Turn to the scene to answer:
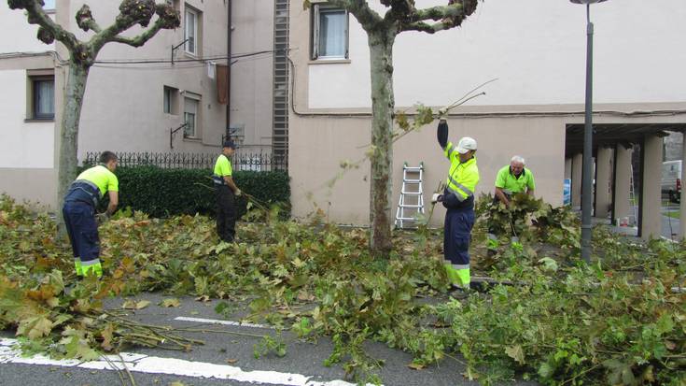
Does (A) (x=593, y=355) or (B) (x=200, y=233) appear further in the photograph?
(B) (x=200, y=233)

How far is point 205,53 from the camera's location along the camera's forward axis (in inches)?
784

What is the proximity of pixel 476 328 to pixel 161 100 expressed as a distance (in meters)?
15.8

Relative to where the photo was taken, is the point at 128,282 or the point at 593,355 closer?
the point at 593,355

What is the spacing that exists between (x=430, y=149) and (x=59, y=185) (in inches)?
312

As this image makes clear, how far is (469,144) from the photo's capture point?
6.54 metres

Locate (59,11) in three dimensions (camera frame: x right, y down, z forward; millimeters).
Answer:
(-7764, -4955, 14953)

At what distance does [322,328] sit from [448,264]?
2.32 meters

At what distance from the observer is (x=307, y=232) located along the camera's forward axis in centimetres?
871

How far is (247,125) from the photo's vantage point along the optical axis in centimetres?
2067

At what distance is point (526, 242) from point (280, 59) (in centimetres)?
1050

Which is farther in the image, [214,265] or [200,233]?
[200,233]

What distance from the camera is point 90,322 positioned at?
464 centimetres

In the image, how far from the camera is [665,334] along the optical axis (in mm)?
3744

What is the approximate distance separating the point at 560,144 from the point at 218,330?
31.6 ft

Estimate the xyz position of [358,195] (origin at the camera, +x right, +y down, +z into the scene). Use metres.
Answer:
(0.39, 0.07, 13.35)

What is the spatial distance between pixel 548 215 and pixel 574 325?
4.16m

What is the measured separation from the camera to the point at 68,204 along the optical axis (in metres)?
6.79

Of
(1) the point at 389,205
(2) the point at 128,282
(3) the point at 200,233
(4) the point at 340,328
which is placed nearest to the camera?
(4) the point at 340,328

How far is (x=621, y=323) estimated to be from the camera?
383 cm

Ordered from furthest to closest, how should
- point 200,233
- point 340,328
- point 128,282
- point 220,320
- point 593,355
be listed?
point 200,233 → point 128,282 → point 220,320 → point 340,328 → point 593,355

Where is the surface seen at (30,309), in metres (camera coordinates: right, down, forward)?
(-2.64, 0.99, 4.62)

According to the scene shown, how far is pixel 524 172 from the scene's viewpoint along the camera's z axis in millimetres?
8227
